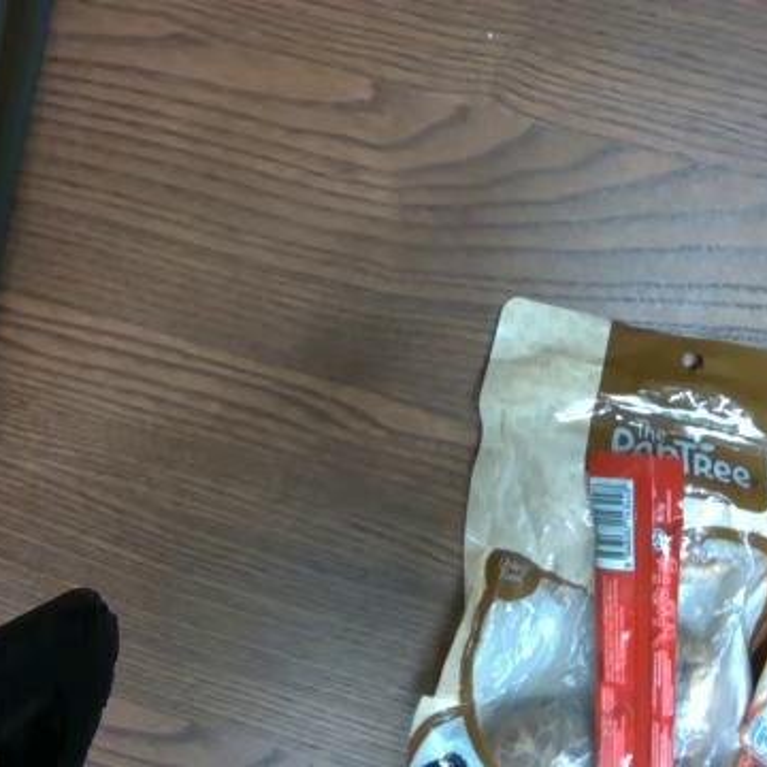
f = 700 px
Question for the scene: gripper goes 6.5 cm ahead in its facing direction — is the red stick pack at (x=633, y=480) still beyond it? (yes/no) Yes
Tell me the sideways offset of the tan pouch at (x=601, y=384) relative to the end effector. (in centimeters) Number only. Positive means right. +5.1
What is the depth value of the tan pouch at (x=601, y=384) in centimeters? Number only. 26.5
Checking alignment with the red stick pack: does the arm go left or right? right
